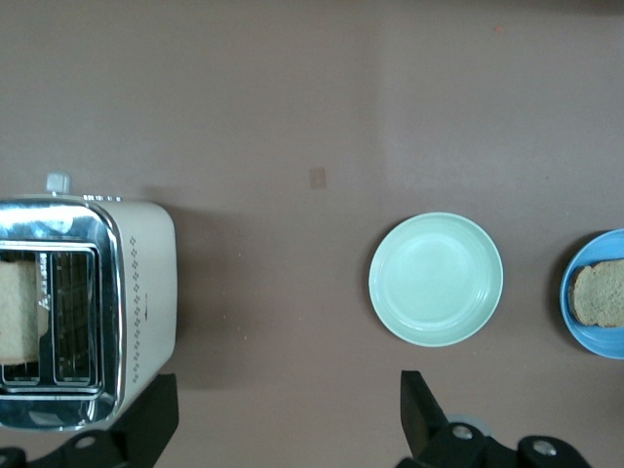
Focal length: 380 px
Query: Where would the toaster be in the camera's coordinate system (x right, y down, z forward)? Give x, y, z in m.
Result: [-0.230, 0.036, 0.383]
